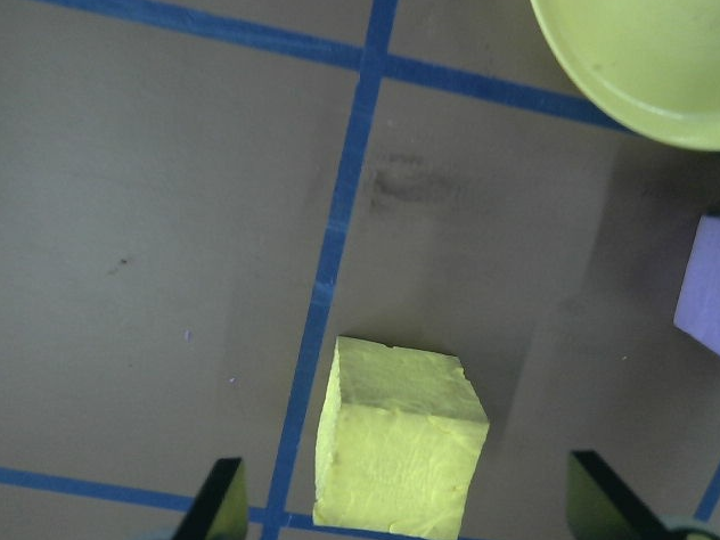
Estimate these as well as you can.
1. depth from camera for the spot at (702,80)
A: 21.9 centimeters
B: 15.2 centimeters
A
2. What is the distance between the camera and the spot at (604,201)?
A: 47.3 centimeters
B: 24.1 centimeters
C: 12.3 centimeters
B
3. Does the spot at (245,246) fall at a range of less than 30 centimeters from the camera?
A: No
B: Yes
B
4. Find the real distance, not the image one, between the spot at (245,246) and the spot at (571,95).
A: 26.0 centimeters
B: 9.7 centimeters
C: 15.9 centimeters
C
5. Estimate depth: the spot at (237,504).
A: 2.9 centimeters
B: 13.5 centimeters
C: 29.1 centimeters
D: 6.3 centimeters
B
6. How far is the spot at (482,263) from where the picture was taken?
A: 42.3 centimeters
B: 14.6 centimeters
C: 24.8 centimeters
C
